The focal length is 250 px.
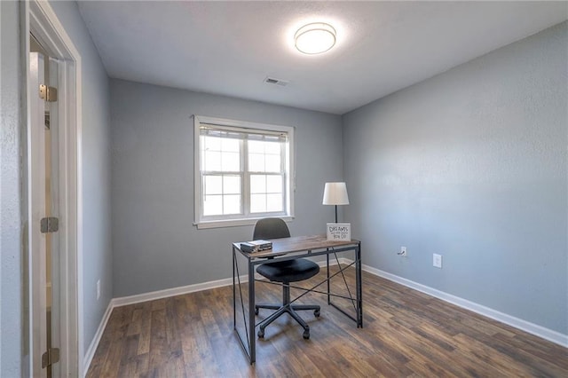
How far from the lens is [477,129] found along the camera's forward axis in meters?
2.44

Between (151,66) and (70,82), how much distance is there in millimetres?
1075

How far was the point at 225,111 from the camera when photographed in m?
3.29

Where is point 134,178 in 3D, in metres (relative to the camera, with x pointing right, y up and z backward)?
(-1.67, 0.11, -2.80)

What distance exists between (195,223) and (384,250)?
253cm

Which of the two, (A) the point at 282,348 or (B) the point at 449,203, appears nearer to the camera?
(A) the point at 282,348

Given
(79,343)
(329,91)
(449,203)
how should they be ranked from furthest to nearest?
(329,91)
(449,203)
(79,343)

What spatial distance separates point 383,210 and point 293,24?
8.42ft

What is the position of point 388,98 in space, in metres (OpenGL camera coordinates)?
(1.40, 1.22, -3.36)

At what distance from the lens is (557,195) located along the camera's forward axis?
6.46ft

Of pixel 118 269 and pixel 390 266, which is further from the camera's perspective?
pixel 390 266

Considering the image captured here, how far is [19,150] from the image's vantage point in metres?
0.96

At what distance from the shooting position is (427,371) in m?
1.67

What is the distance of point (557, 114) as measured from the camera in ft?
6.43

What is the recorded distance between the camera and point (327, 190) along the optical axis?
251 cm

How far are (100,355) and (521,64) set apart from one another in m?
4.12

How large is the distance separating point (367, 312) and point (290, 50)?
2593 mm

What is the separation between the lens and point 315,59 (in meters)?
2.41

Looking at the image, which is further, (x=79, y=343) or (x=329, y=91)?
(x=329, y=91)

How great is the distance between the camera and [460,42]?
215cm

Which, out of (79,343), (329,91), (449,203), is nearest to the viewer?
(79,343)

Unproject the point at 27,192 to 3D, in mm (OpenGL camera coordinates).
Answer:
(-1020, -12, -993)

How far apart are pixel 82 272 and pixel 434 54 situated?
337cm
